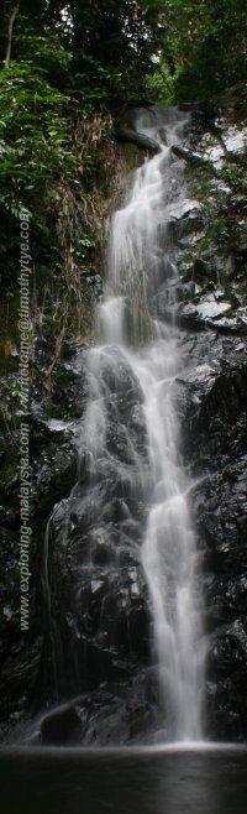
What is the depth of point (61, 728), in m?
4.676
